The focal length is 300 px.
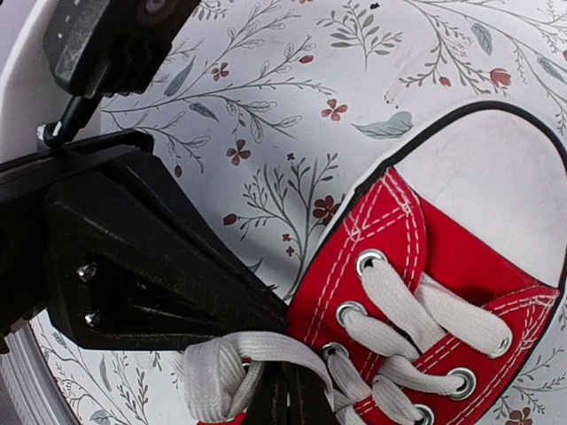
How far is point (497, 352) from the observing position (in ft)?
0.20

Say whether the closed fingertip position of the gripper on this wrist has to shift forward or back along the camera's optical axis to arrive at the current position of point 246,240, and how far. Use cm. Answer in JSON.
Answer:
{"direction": "forward", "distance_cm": 5.2}

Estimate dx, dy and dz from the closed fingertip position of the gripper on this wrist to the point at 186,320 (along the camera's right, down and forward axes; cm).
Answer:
(-3.5, -1.5, 0.0)

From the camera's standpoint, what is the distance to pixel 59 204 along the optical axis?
0.210 ft

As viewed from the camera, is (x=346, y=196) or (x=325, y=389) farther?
(x=346, y=196)

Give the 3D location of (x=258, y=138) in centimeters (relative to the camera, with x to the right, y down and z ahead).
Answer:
(-1.4, -3.8, 15.5)

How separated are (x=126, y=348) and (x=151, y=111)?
0.16 metres

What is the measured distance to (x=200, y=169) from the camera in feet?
0.54

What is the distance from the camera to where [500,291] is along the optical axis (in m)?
0.07

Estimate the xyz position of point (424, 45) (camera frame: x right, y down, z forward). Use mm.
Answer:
(72, -85, 129)

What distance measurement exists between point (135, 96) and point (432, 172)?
0.718 feet

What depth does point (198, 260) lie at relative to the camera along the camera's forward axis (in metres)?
0.08

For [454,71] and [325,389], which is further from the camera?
[454,71]

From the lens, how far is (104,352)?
0.565 ft

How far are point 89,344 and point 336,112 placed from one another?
0.481 ft

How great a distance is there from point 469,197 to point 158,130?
185 mm

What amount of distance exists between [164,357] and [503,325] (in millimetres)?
166

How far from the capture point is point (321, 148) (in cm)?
14.0

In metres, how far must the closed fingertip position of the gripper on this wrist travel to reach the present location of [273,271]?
0.05

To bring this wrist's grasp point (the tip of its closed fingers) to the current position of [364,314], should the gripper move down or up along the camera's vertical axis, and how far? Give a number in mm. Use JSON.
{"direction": "up", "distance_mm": 22}

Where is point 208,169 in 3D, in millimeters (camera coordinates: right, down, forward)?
(-42, -23, 163)

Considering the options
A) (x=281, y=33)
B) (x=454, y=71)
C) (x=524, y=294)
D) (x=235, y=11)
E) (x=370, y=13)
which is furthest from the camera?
(x=235, y=11)

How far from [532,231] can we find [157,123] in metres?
0.21

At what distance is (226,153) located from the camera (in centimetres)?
16.0

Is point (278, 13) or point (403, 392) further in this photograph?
point (278, 13)

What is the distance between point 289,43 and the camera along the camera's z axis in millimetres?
160

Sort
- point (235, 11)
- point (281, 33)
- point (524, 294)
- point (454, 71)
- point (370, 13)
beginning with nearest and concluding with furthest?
point (524, 294) → point (454, 71) → point (370, 13) → point (281, 33) → point (235, 11)
